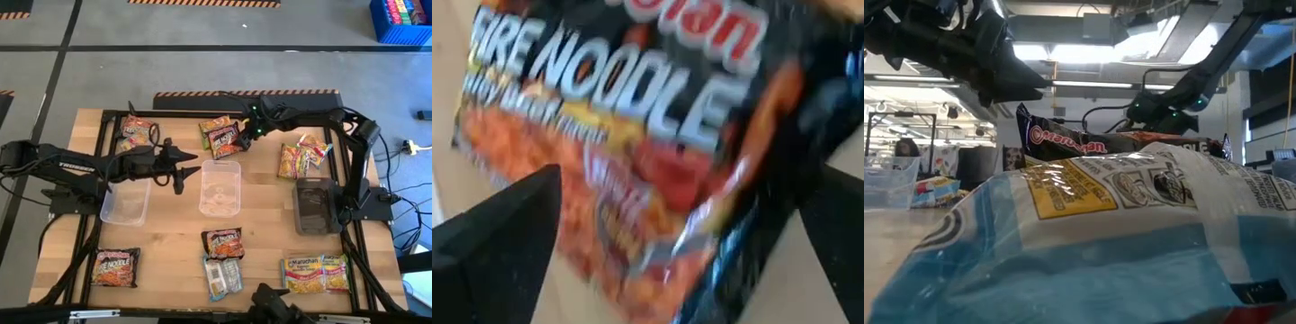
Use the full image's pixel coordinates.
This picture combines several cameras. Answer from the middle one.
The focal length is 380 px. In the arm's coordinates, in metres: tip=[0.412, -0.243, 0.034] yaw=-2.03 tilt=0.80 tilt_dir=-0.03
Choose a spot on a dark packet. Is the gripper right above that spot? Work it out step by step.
Dark packet: at (639, 121)
Spot straight below the gripper: (677, 184)
Gap right in the picture ≈ -0.006 m
Gap up in the picture ≈ 0.016 m
Picture right, in the arm's axes = (cos(yaw), sin(yaw)) = (cos(-2.03), sin(-2.03)) = (-0.443, -0.896)
Picture up, in the arm's axes = (-sin(yaw), cos(yaw)) = (0.896, -0.443)
Move = gap right × picture right + gap up × picture up = -0.006 × (-0.443, -0.896) + 0.016 × (0.896, -0.443) = (0.017, -0.002) m
New position = tip + move = (0.412, -0.243) + (0.017, -0.002) = (0.429, -0.245) m
Length of the move = √(0.017² + (-0.002)²) = 0.017 m
Lined up (within 0.02 m)? 0.017 < 0.02, so yes
